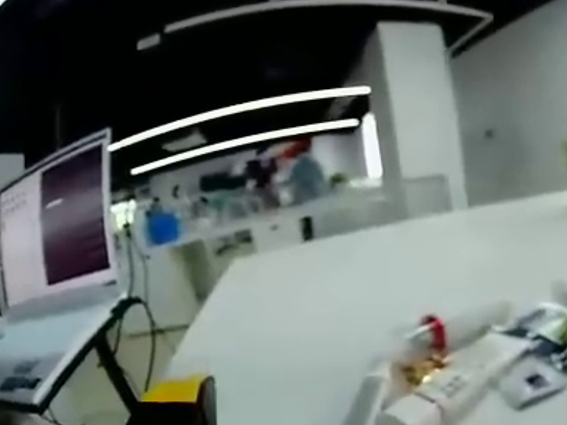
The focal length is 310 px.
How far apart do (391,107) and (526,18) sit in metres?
1.615

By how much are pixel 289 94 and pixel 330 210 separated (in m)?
3.772

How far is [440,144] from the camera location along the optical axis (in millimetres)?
2599

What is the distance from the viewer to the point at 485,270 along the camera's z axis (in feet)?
1.616

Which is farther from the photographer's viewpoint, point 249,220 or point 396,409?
point 249,220

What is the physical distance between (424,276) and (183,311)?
2442mm

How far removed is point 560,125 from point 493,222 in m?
1.953

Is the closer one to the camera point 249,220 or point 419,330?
point 419,330

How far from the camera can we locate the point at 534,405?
164mm

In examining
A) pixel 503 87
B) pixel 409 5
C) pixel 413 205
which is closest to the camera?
pixel 413 205

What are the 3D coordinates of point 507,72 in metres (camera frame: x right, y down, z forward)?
(2.013, -1.467, 2.226)

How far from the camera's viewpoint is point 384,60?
2.546 m

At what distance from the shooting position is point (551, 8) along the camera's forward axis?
1465 mm

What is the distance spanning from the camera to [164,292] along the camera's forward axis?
2521mm

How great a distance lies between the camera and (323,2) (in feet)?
7.093

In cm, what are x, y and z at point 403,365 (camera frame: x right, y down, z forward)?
(12.8, 17.4, 30.2)

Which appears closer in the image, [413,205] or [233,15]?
[413,205]

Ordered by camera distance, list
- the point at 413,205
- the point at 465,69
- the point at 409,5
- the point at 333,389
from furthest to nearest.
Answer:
the point at 465,69, the point at 409,5, the point at 413,205, the point at 333,389

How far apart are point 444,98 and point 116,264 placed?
3.376 metres

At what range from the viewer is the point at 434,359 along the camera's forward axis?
28.7cm

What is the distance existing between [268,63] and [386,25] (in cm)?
166.2

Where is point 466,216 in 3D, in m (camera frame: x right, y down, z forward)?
(0.684, 0.003, 1.029)

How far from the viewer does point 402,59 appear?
8.265 feet
